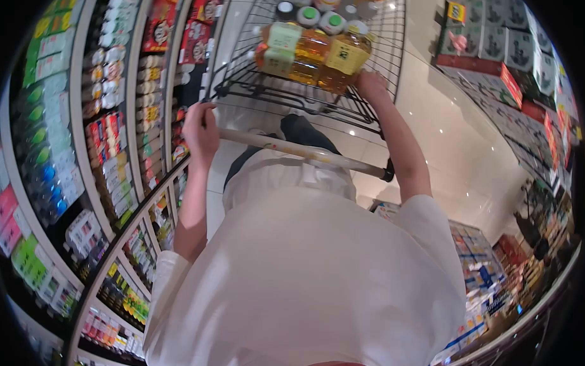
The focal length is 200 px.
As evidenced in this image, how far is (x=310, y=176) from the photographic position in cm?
43.2

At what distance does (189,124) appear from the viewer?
0.379m

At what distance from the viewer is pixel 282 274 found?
21.5 centimetres

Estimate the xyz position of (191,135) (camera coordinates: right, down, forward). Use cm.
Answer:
(-22.3, -10.7, 38.5)

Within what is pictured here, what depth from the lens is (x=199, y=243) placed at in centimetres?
39.9

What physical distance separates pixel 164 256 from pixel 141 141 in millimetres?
694

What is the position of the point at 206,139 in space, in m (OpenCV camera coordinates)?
(-0.185, -0.095, 0.390)

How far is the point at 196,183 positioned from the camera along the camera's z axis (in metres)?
0.401

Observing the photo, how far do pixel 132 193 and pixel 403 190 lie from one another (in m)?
0.984

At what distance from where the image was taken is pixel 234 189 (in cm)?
51.1

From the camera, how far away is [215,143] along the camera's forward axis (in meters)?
0.404

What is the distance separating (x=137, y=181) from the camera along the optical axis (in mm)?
658

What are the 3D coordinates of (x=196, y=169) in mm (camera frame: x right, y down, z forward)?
(-214, -30, 402)

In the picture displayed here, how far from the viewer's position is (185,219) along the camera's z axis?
1.261 feet
